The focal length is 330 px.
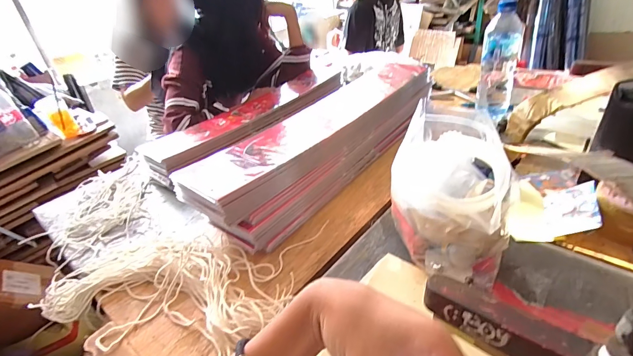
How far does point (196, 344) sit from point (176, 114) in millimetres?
563

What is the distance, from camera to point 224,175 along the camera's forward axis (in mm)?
510

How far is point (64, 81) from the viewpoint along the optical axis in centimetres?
201.7

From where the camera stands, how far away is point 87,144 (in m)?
1.270

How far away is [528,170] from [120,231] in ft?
2.238

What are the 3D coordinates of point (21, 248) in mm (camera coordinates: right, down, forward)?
(-1044, 250, 1173)

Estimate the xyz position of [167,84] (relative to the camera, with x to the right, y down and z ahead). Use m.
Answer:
(-0.369, -0.230, 0.821)

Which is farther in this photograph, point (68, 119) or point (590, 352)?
point (68, 119)

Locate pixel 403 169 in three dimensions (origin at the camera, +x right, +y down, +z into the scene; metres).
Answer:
(0.097, -0.010, 0.371)

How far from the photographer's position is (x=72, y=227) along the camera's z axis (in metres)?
0.569

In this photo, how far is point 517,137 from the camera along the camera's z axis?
22.20 inches

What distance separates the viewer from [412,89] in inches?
27.16

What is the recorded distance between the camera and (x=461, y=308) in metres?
0.268

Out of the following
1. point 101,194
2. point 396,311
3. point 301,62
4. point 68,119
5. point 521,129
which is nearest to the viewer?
point 396,311

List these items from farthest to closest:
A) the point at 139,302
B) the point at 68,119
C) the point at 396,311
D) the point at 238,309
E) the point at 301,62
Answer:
the point at 68,119 > the point at 301,62 > the point at 139,302 > the point at 238,309 > the point at 396,311

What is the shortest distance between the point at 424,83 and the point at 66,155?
129.6 centimetres

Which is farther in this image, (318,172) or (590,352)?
(318,172)

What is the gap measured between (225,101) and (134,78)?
0.725m

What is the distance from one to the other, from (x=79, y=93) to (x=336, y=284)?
8.002 feet

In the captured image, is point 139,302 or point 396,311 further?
point 139,302

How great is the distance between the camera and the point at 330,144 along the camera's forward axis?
0.526 m

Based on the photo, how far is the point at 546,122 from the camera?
25.47 inches

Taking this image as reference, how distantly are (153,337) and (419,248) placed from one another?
0.313 metres
